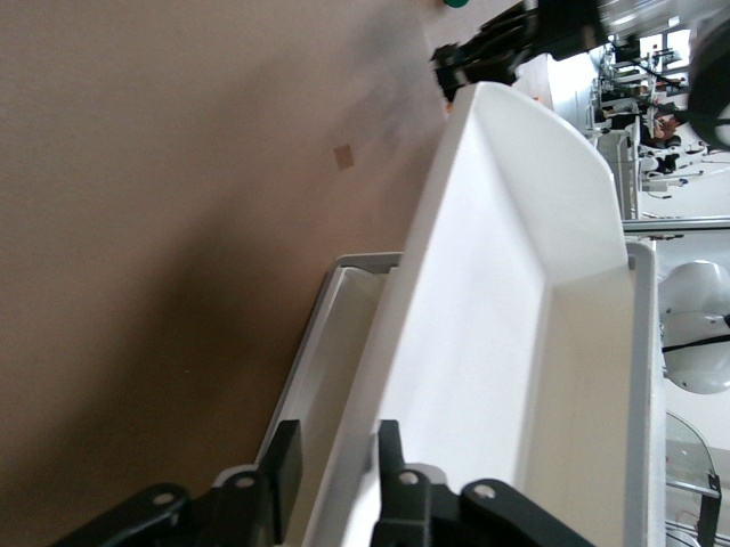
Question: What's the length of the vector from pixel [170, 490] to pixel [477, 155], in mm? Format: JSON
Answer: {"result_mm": 226}

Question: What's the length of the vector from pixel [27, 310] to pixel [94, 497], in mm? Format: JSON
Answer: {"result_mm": 125}

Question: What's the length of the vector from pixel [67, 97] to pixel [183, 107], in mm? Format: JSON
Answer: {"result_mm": 79}

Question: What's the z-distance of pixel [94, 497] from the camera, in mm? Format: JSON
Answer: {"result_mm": 277}

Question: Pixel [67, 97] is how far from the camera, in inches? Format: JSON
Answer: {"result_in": 10.4}

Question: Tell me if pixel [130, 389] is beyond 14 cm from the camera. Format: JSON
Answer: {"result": true}

